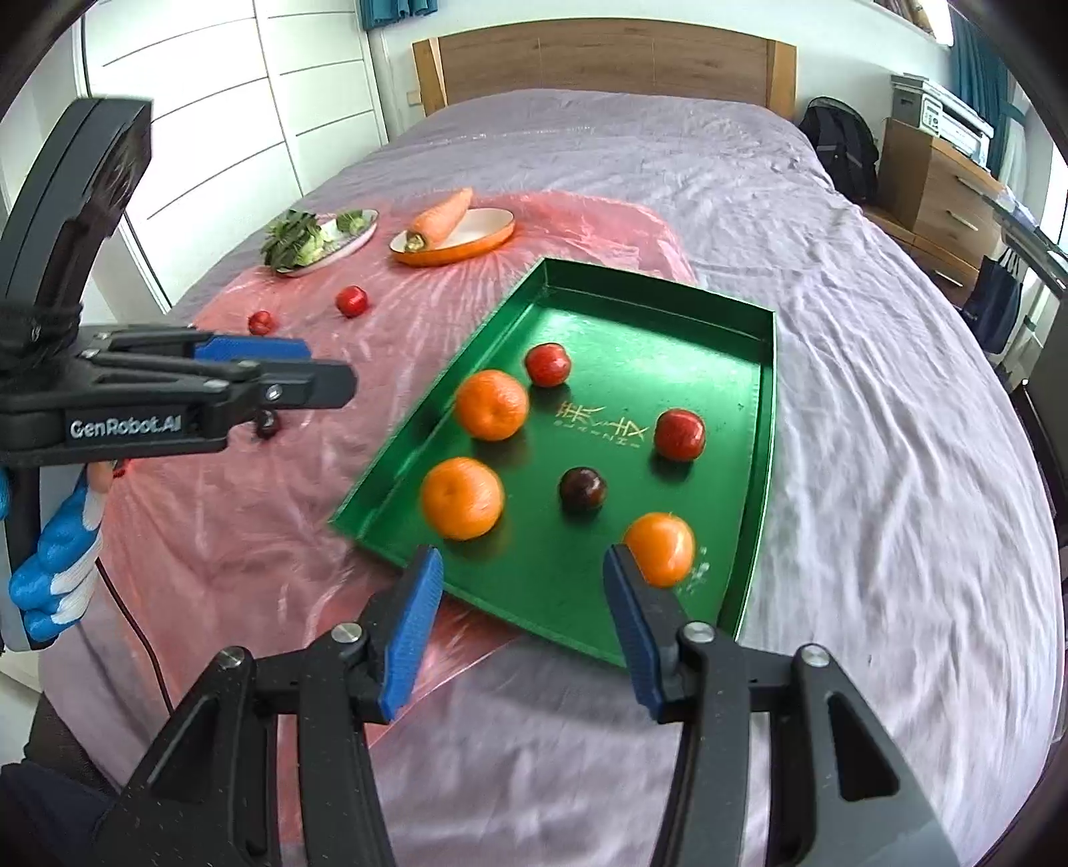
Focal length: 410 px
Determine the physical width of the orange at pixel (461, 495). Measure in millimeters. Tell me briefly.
For the orange at pixel (461, 495), the width is 45 millimeters.

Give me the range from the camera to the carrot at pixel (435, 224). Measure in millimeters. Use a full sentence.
In camera coordinates, the carrot at pixel (435, 224) has a depth of 464 millimeters.

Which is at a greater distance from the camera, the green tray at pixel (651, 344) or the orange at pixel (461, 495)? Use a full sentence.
Between the green tray at pixel (651, 344) and the orange at pixel (461, 495), the greater distance from the camera belongs to the green tray.

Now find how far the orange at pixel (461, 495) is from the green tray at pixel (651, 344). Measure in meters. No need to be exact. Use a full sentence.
The distance of the green tray at pixel (651, 344) from the orange at pixel (461, 495) is about 0.21 meters.

